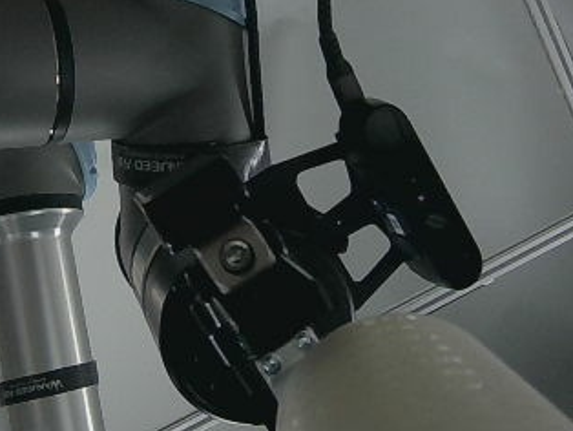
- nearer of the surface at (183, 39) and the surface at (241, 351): surface at (241, 351)
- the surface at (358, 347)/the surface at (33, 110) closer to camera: surface at (358, 347)
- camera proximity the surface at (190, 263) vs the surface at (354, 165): surface at (190, 263)
